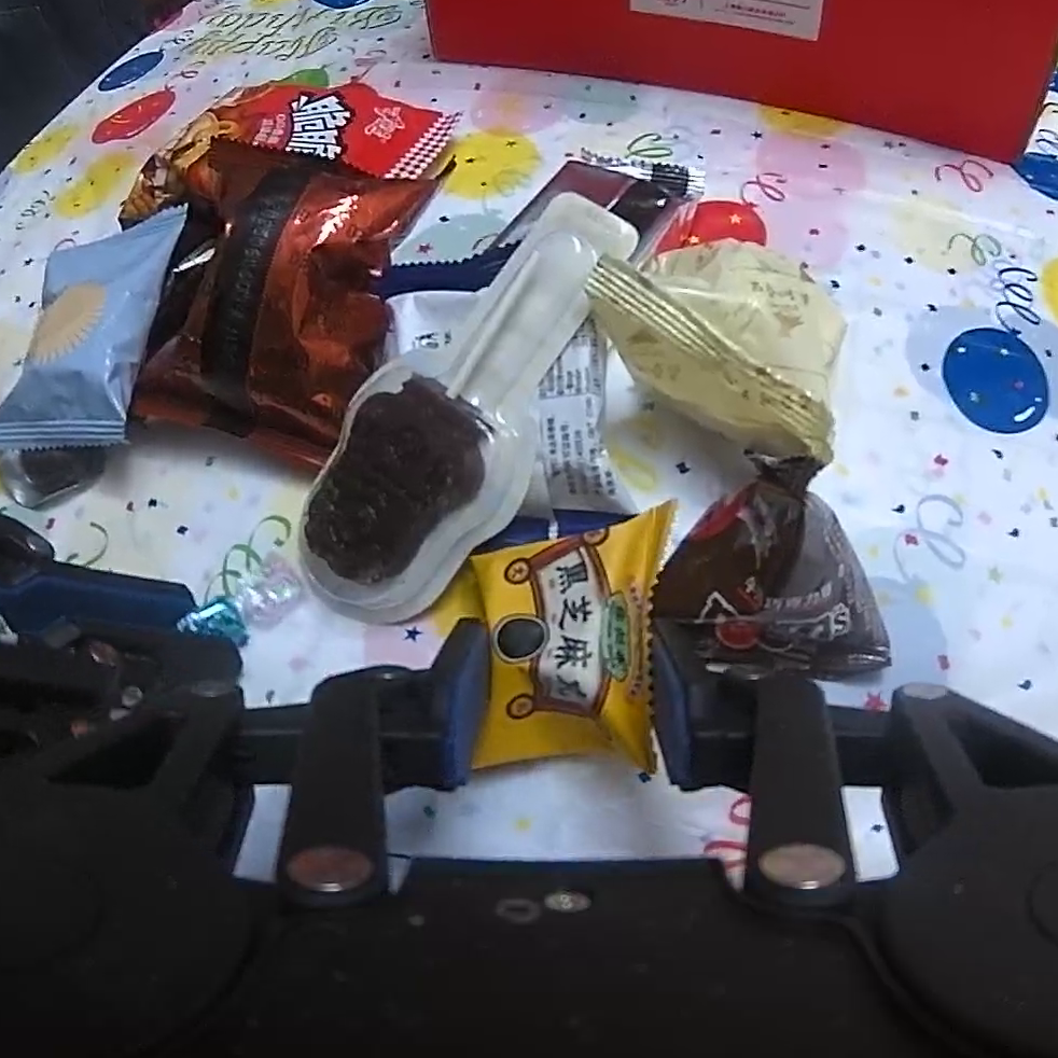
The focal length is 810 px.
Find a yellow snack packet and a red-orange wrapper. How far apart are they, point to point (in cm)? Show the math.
Yellow snack packet: at (566, 609), depth ≈ 15.0 cm
Red-orange wrapper: at (284, 332), depth ≈ 20.1 cm
Gap across the image ≈ 9.6 cm
Depth gap = 20.1 - 15.0 = 5.1 cm
Straight-line distance = √(gap across the image² + depth gap²) = √(9.6² + 5.1²) = 10.9 cm
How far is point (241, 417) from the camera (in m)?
0.21
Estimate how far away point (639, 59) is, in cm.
32.8
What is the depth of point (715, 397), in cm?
19.4
